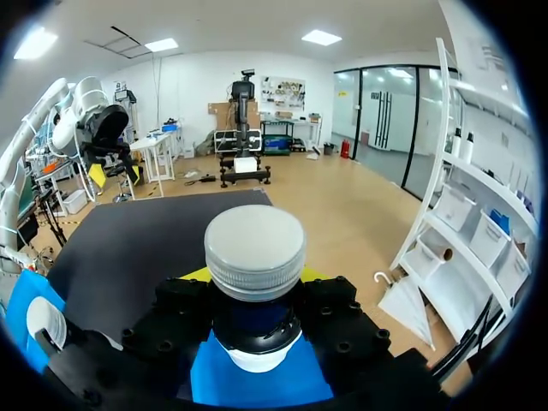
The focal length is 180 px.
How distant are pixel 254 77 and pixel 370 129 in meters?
2.852

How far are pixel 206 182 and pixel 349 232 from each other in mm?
1972

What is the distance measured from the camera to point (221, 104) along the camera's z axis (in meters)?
3.424

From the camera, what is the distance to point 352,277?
116.0 centimetres

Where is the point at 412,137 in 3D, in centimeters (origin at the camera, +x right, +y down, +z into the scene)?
(259.8, -110.5, 223.5)

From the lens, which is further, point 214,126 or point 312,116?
point 312,116

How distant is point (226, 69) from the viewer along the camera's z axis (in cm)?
324.6

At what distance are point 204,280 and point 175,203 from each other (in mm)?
510

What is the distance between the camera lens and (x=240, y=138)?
2.344m

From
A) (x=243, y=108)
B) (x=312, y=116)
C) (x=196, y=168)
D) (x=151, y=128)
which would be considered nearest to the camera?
(x=243, y=108)

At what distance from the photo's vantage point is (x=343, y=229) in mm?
1682

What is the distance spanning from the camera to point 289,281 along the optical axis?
73mm

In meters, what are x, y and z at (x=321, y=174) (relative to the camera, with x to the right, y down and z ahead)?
(0.969, -0.441, 2.934)

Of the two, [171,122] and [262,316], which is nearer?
[262,316]

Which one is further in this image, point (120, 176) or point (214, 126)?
point (214, 126)

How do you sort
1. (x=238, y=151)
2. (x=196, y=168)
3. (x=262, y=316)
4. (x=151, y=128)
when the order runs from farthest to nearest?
(x=151, y=128) > (x=196, y=168) > (x=238, y=151) > (x=262, y=316)

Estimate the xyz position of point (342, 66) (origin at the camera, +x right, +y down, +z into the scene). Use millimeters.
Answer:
(2009, -3455, 3390)

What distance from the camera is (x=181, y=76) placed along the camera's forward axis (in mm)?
3041

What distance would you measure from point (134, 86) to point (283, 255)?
4857mm

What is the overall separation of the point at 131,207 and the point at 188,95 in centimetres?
388.2

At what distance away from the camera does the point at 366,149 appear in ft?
11.306

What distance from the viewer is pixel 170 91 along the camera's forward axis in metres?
3.135

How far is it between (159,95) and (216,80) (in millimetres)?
1348
